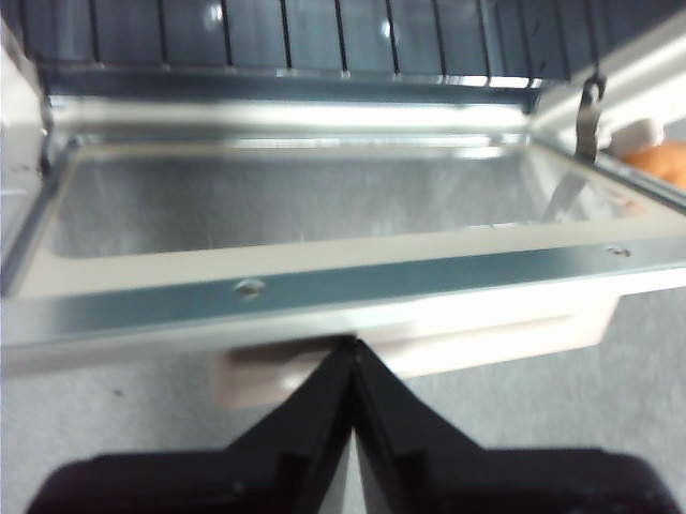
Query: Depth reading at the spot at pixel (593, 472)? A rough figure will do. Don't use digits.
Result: five centimetres
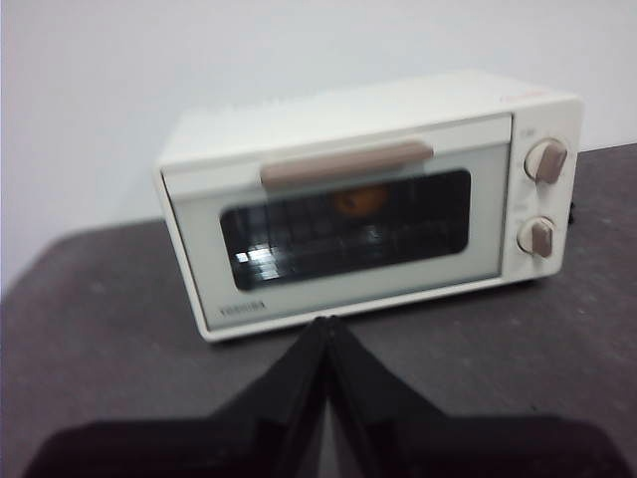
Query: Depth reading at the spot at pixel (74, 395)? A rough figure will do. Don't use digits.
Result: forty-two centimetres
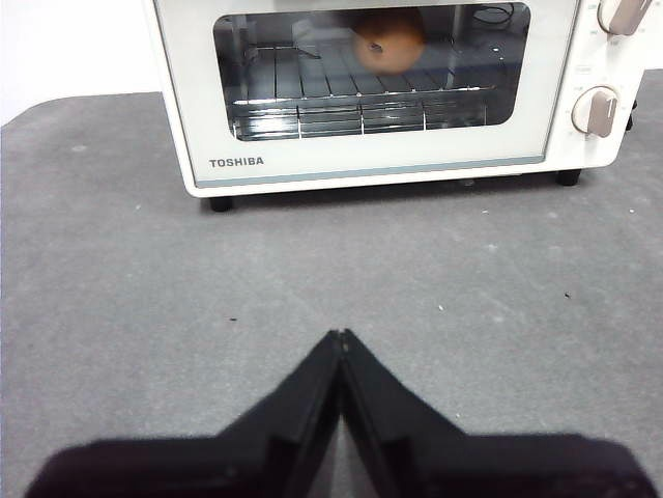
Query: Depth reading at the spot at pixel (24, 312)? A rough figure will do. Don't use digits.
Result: thirty-one centimetres
